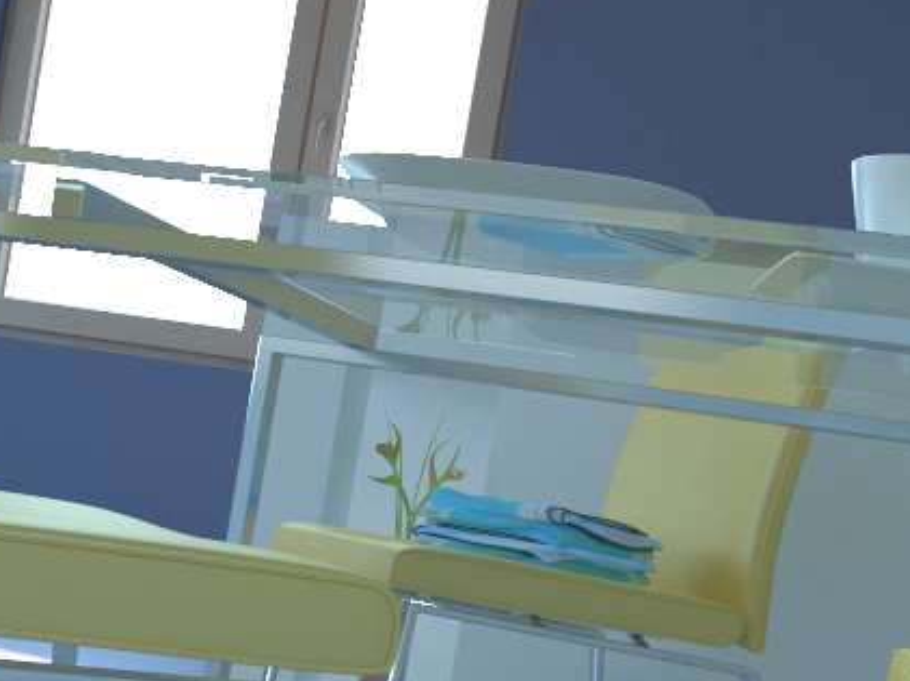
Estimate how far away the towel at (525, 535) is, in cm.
202.9
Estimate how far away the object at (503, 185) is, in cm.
118.4
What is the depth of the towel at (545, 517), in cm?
202.8
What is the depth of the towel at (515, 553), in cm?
203.3
